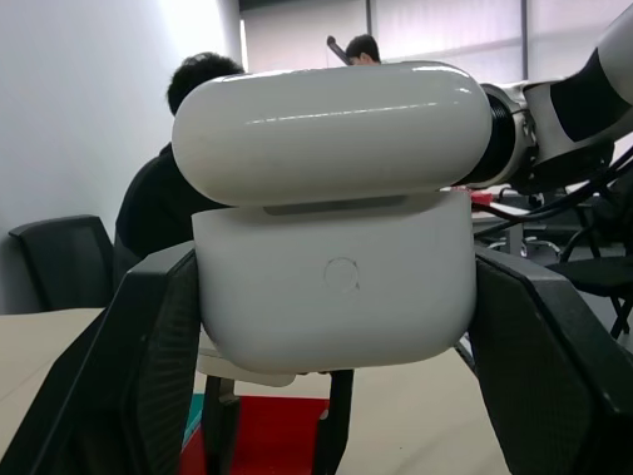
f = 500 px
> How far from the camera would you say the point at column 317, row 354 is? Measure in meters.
0.086 meters
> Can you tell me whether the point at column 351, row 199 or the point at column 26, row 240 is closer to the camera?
The point at column 351, row 199
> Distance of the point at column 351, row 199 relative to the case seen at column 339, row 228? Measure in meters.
0.005 meters
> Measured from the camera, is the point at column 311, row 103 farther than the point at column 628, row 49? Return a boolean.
False
